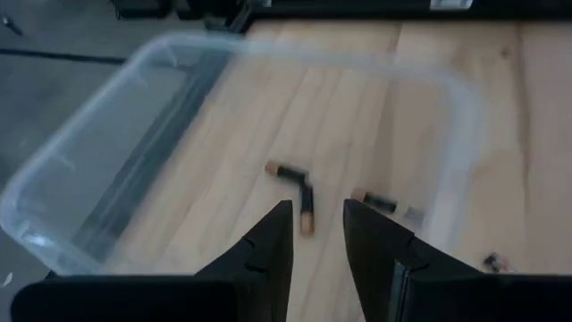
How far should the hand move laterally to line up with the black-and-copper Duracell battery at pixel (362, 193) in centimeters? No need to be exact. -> Something like 6 centimeters to the right.
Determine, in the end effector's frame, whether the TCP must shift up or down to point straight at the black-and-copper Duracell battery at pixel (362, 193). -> Move the gripper down.
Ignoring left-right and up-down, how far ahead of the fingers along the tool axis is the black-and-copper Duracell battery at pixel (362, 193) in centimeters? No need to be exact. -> Looks like 16 centimeters.
